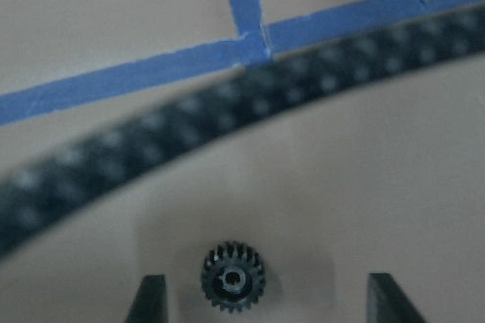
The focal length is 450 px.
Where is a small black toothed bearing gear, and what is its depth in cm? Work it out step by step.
Location: (233, 270)
Endpoints: (228, 241), (236, 310)
Apparent size = √((236 − 228)² + (310 − 241)²) = 69 px
True size ≈ 2.2 cm
Distance from the camera = focal length × true size ÷ apparent size = 450 × 2.2 ÷ 69 = 14.3 cm
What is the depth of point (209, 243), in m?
0.158
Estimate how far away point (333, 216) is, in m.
0.158
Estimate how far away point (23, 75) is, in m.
0.152
